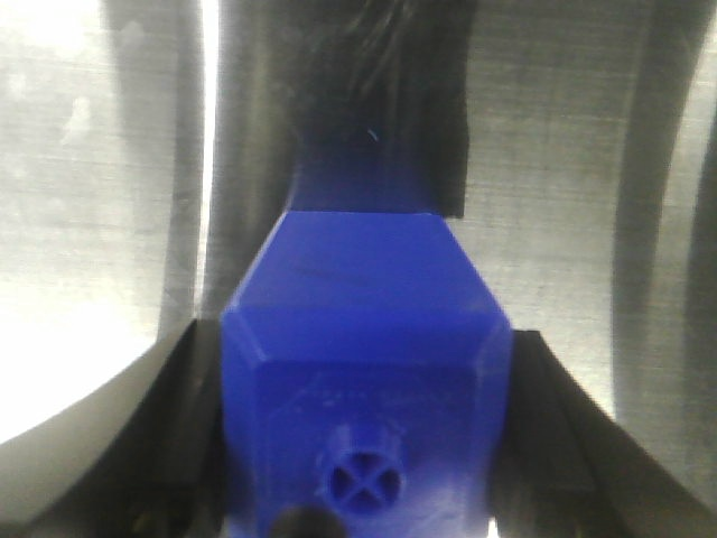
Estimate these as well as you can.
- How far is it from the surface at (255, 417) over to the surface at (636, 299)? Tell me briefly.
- Looks like 111 mm.
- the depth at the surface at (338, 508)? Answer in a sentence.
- The surface at (338, 508) sits about 82 mm away.
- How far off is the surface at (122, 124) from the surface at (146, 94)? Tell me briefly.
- Best guess: 9 mm.
